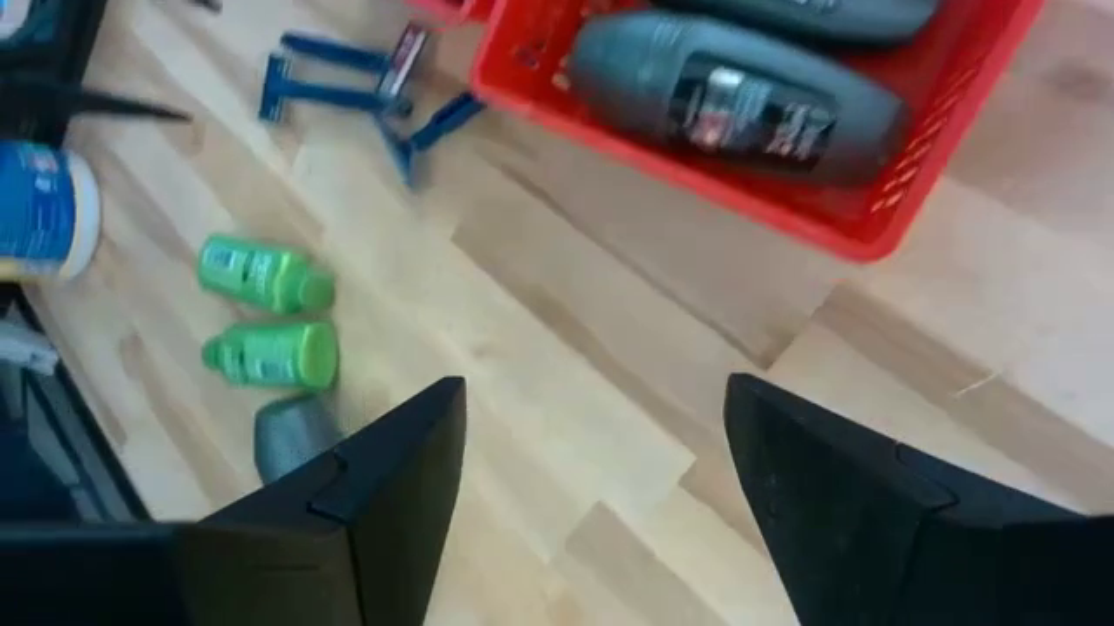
toward the red basket @ [516, 89], the camera-relative depth direction for the green bottle @ [265, 275]: closer
Measured against the green bottle @ [265, 275], the red basket @ [516, 89] falls to the right in the image.
Carrying the grey bottle @ [702, 86] to the green bottle @ [265, 275] means a horizontal move to the left in the frame.
Pushing the grey bottle @ [702, 86] to the green bottle @ [265, 275] moves it, in depth from the camera, farther
In image terms, the vertical direction the green bottle @ [265, 275] must move to reach the red basket @ [516, 89] is up.
the on-screen vertical direction for getting the grey bottle @ [702, 86] to the green bottle @ [265, 275] is down
